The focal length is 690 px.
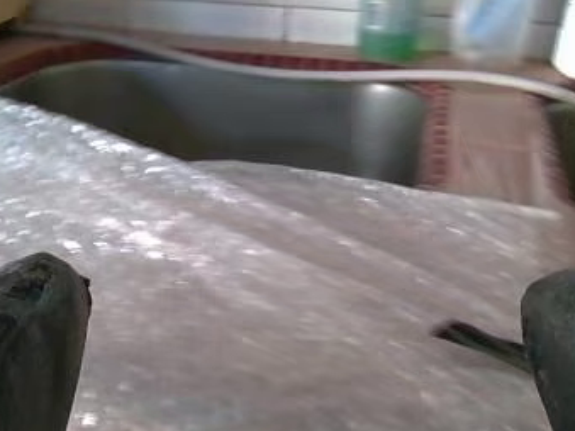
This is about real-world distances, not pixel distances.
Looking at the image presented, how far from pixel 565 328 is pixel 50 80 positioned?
0.690 metres

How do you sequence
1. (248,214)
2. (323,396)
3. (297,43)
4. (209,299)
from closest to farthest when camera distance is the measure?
(323,396), (209,299), (248,214), (297,43)

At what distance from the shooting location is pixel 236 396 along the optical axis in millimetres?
235

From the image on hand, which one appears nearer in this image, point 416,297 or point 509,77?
point 416,297

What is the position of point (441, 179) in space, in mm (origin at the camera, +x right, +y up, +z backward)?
(100, 24, -454)

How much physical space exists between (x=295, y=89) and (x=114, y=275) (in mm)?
447

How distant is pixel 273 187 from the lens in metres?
0.348

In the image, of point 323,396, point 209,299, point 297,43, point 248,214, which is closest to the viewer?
point 323,396

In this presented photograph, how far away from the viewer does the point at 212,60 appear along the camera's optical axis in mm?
705

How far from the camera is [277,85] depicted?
69.4cm

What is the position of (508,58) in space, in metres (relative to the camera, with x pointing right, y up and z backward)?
(0.208, 0.149, -0.668)

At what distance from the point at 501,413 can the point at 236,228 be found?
5.40 inches

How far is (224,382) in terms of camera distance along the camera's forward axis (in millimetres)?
239

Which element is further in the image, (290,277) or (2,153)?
(2,153)

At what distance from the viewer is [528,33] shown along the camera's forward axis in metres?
0.663

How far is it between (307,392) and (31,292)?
0.544ft

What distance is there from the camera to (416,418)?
226mm

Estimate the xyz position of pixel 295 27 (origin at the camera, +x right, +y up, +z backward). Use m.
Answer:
(0.007, 0.208, -0.767)

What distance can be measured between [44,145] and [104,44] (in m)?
0.406

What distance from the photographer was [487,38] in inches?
26.02

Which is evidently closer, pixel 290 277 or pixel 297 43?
pixel 290 277

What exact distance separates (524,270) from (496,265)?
12mm

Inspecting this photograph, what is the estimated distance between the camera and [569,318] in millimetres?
92
